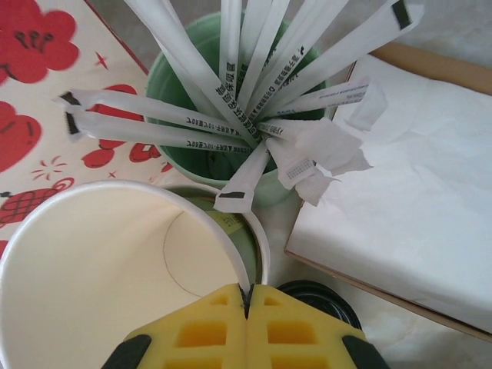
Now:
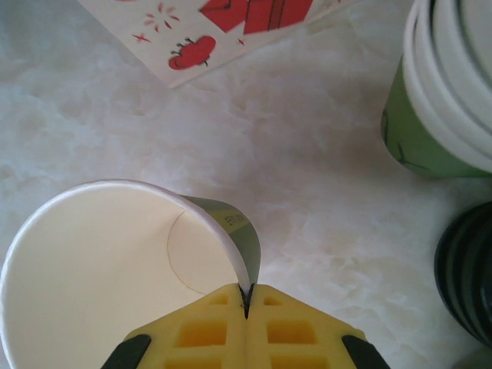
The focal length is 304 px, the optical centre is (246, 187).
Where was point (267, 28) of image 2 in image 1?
hidden
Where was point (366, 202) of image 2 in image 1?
hidden
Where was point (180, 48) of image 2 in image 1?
hidden
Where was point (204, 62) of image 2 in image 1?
hidden
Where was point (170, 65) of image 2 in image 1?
hidden
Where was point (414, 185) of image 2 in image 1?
hidden
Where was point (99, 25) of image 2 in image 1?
out of view
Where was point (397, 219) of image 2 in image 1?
hidden
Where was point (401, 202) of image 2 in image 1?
hidden
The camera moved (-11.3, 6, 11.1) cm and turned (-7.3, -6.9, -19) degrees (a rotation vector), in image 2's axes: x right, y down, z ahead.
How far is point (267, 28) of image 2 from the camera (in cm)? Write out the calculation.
In image 1: hidden, so can't triangulate
Depth by eye ≈ 21.2 cm
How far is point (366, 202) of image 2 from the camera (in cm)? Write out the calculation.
In image 1: hidden, so can't triangulate
Depth by eye ≈ 21.1 cm
